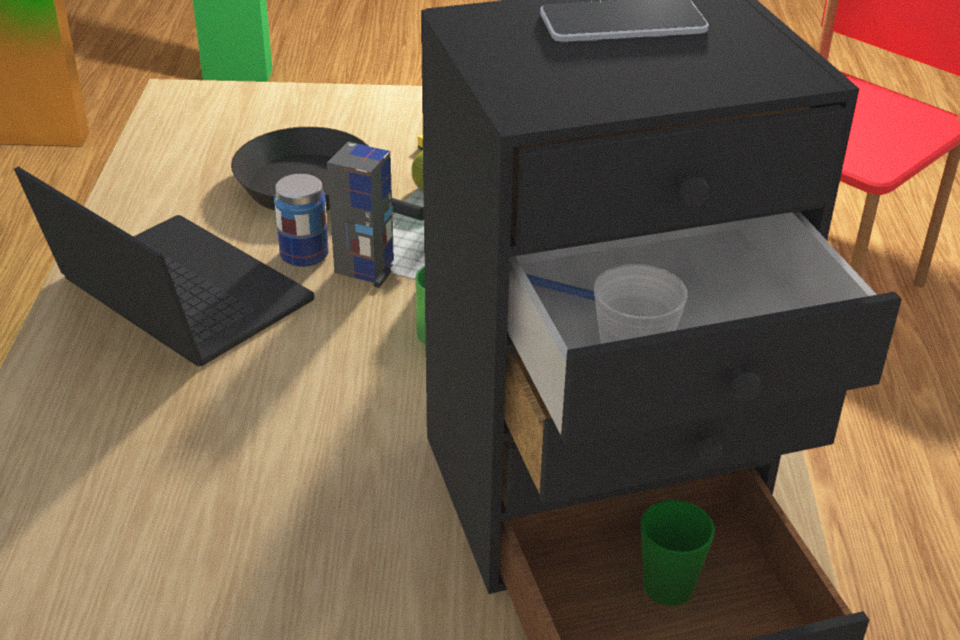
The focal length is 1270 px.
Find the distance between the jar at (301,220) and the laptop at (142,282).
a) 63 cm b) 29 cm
b) 29 cm
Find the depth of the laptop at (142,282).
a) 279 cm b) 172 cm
b) 172 cm
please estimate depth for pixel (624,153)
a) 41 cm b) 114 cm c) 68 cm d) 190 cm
b) 114 cm
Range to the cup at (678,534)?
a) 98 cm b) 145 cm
b) 145 cm
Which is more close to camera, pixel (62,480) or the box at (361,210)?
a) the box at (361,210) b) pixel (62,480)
b) pixel (62,480)
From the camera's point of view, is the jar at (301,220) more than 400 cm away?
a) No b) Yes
a) No
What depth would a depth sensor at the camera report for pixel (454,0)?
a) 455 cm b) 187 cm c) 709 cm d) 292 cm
a) 455 cm
